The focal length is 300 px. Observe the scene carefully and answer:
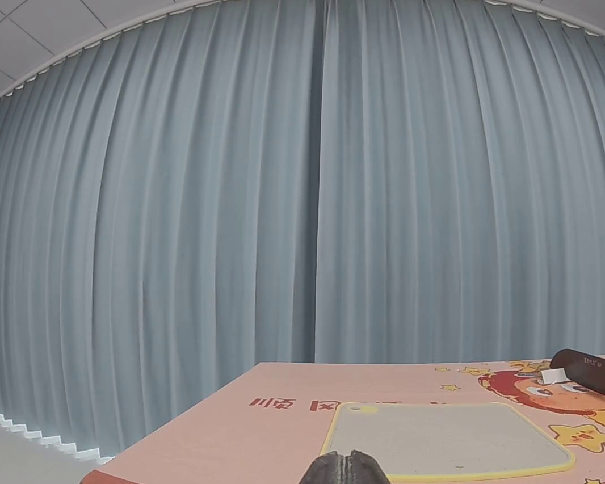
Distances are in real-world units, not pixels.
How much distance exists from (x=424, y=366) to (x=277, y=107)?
1351 millimetres

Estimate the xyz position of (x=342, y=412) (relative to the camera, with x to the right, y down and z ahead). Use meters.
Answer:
(0.052, 0.231, 0.359)

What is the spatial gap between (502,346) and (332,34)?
181.8 cm

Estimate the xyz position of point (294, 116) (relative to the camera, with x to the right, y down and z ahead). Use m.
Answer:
(-0.046, -0.616, 1.437)

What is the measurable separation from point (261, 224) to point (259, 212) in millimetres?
57

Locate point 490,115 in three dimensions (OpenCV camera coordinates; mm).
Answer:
(920, -687, 1317)

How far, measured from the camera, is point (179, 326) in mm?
1328

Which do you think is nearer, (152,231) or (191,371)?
(191,371)

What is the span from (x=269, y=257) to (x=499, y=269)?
1020 mm

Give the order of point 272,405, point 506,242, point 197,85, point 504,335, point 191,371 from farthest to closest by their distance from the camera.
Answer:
1. point 197,85
2. point 191,371
3. point 506,242
4. point 504,335
5. point 272,405

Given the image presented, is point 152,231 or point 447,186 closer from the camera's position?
point 447,186

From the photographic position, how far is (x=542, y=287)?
3.610 feet

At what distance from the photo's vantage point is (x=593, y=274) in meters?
1.076

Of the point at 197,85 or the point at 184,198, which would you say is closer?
the point at 184,198

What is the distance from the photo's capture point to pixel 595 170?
1.169 meters

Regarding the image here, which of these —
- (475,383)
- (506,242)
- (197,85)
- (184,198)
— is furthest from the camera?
(197,85)

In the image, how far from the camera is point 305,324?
47.99 inches

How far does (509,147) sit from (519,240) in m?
0.479

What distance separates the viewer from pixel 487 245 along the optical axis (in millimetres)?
1187

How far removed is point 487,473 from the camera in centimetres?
17.5

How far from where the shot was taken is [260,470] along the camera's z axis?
0.220 m

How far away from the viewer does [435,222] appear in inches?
49.23

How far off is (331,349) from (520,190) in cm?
116.9
